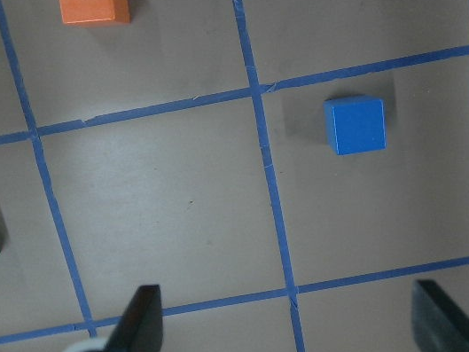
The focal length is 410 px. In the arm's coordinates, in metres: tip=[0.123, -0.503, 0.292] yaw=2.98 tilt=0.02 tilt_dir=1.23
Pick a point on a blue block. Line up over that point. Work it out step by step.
Blue block: at (355, 118)
Going straight down, the gripper lands at: (266, 159)
Offset right in the image ≈ 0.083 m
Offset up in the image ≈ 0.047 m
Image right, in the arm's axes = (cos(yaw), sin(yaw)) = (cos(2.98), sin(2.98)) = (-0.987, 0.161)
Image up, in the arm's axes = (-sin(yaw), cos(yaw)) = (-0.161, -0.987)
Move = offset right · image right + offset up · image up = 0.083 · (-0.987, 0.161) + 0.047 · (-0.161, -0.987) = (-0.089, -0.033) m
New position = tip + move = (0.123, -0.503) + (-0.089, -0.033) = (0.034, -0.536) m
Length of the move = √((-0.089)² + (-0.033)²) = 0.095 m
Lined up to begin with (within 0.02 m)? 0.095 ≥ 0.02, so no
